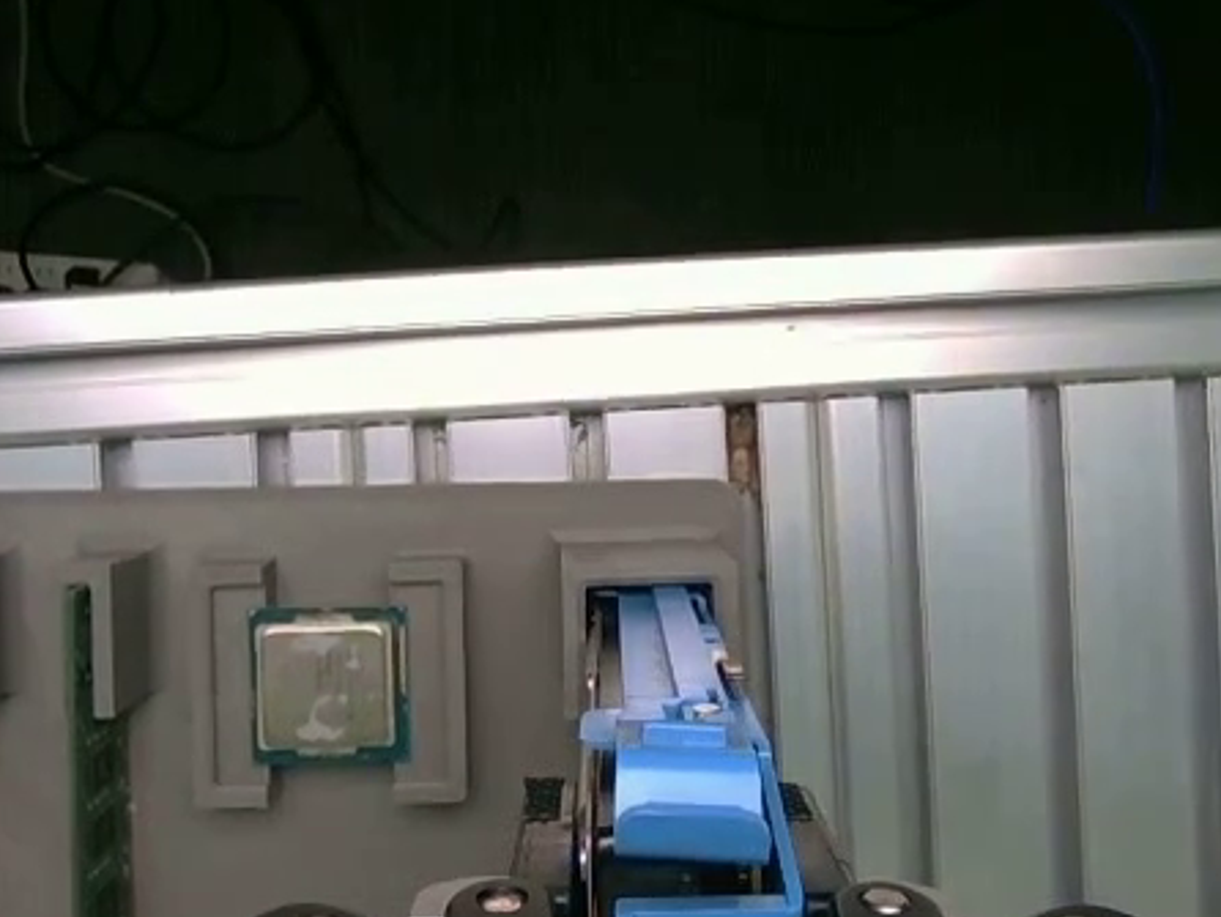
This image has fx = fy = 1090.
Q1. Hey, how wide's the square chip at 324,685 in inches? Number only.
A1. 1.4

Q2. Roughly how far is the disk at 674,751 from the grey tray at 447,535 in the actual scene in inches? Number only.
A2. 5.6

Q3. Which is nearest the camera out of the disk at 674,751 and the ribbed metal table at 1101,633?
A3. disk

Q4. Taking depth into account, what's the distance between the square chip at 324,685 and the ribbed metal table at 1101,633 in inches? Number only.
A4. 7.9

